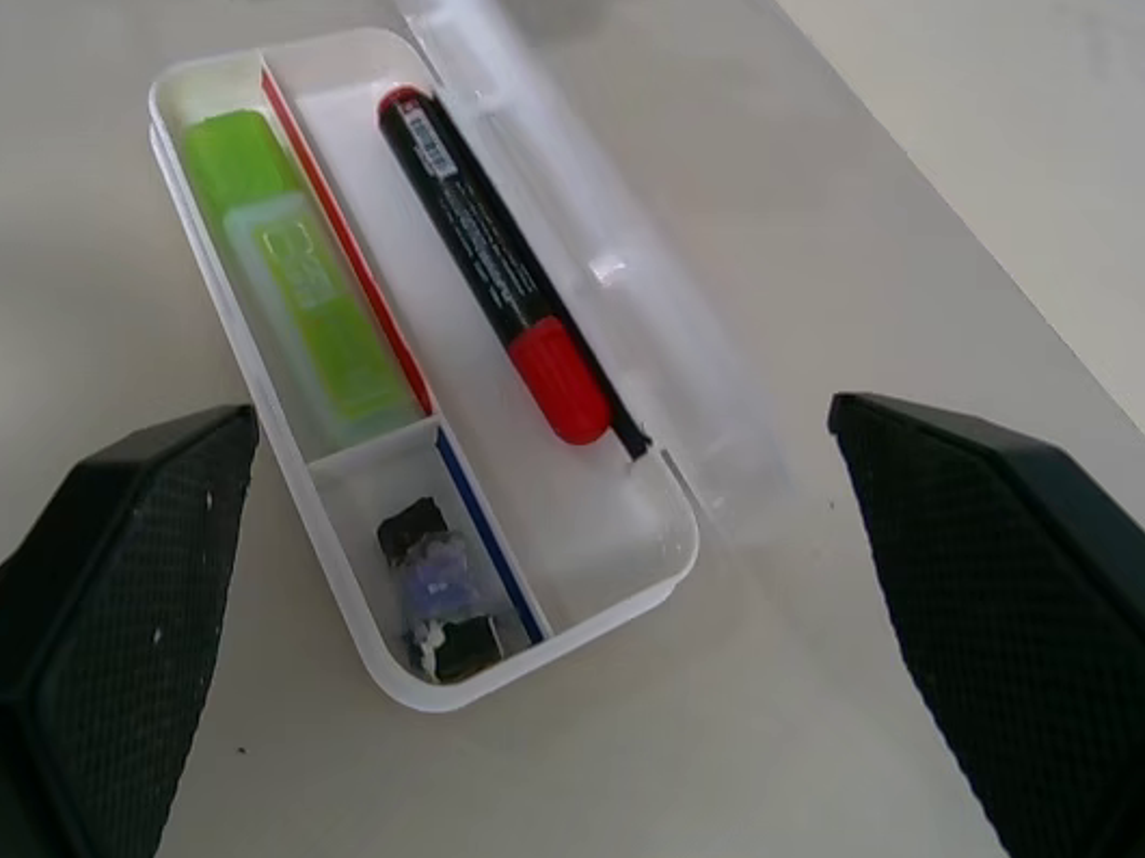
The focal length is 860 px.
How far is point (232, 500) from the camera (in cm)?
9.4
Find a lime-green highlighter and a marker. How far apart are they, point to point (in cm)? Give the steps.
Lime-green highlighter: pixel (260, 208), depth ~ 24.0 cm
Marker: pixel (495, 260), depth ~ 24.7 cm
Offset across the image ~ 6.8 cm
Depth offset = 24.7 - 24.0 = 0.7 cm
Total distance = sqrt(offset across the image**2 + depth offset**2) = sqrt(6.8**2 + 0.7**2) = 6.8 cm
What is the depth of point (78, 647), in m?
0.06
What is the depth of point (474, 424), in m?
0.23
